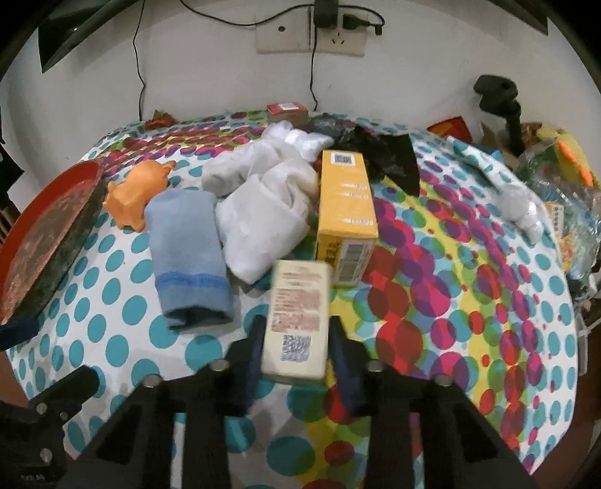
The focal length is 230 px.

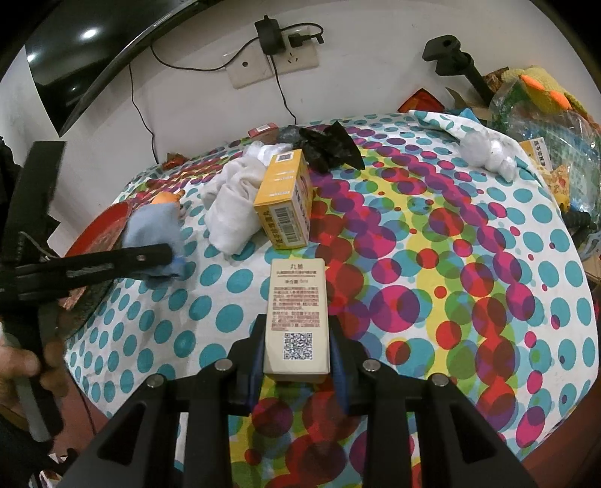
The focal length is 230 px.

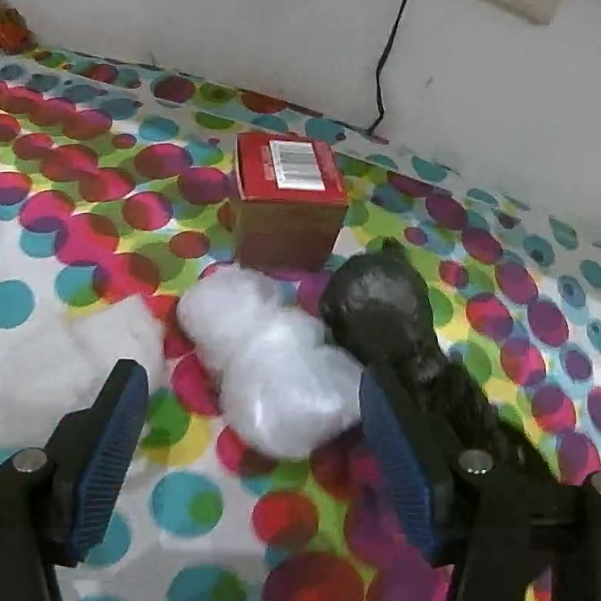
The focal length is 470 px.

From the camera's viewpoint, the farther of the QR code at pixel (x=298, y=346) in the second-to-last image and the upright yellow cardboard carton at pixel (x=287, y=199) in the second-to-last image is the upright yellow cardboard carton.
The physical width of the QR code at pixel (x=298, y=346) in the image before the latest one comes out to 1.3 cm.
